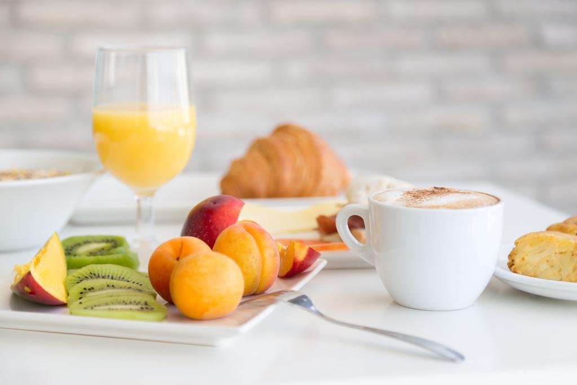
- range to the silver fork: 677 millimeters
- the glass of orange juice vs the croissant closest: The glass of orange juice
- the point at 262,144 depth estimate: 1188 millimeters
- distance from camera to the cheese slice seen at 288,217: 905 millimeters
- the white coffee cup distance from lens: 684 millimeters
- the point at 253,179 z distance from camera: 1138 millimeters
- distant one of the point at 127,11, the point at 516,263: The point at 127,11
